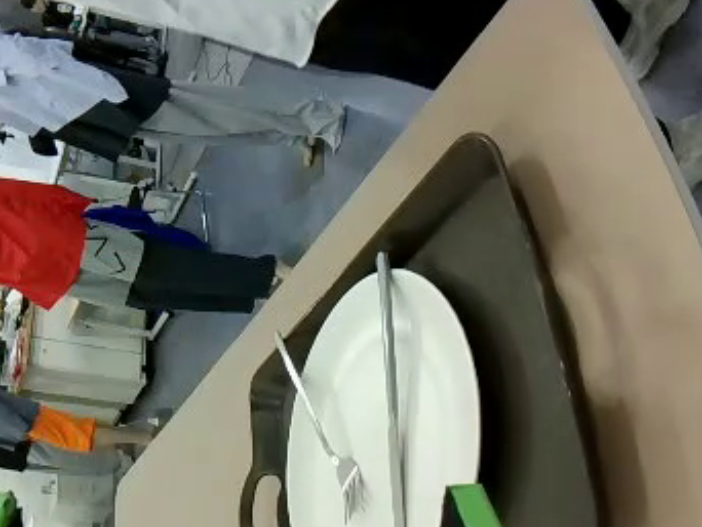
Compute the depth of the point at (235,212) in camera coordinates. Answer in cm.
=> 333.4 centimetres
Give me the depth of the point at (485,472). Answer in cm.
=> 44.1 centimetres
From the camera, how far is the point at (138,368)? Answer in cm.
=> 394.5 centimetres
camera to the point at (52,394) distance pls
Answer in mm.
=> 3797 millimetres
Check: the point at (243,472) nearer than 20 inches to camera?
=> nope
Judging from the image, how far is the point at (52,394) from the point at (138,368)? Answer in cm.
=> 50.6 centimetres
